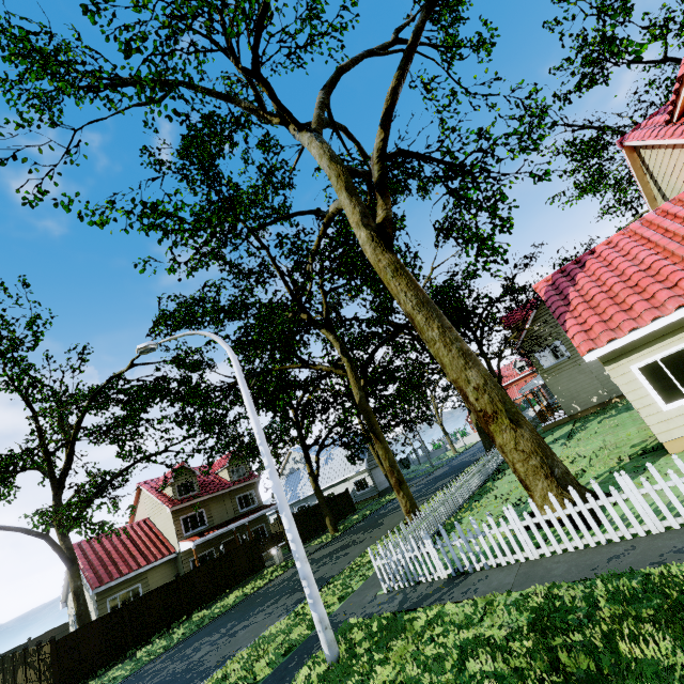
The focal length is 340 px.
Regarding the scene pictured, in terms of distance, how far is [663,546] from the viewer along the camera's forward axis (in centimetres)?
575

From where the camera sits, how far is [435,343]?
10.1 m

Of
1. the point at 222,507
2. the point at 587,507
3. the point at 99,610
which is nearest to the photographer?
the point at 587,507

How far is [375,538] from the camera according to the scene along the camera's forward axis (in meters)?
17.6

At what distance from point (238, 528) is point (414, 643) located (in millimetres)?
26499

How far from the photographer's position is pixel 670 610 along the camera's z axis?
440 cm

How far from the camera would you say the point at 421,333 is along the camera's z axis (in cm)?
1057

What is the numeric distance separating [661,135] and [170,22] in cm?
1811

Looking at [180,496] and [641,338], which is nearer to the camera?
[641,338]

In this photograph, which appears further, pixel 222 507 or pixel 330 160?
pixel 222 507

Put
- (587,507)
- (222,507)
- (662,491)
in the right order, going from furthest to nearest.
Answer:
1. (222,507)
2. (662,491)
3. (587,507)

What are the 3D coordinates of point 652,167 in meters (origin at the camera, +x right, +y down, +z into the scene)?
(11.24, -6.33, 12.38)

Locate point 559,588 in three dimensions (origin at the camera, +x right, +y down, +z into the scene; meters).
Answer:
(3.77, 4.27, 5.93)

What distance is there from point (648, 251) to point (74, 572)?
99.7 feet

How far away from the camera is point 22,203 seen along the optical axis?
561 inches

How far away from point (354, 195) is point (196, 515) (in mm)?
26932

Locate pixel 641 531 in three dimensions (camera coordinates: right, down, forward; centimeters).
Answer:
(556, 352, 634)

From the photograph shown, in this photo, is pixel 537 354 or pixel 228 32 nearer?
pixel 228 32

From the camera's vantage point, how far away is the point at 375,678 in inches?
231

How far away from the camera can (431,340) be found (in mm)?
10203

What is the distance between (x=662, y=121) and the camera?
1090cm

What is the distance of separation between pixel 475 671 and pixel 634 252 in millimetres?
12504

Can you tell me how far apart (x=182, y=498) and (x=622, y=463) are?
28112 mm
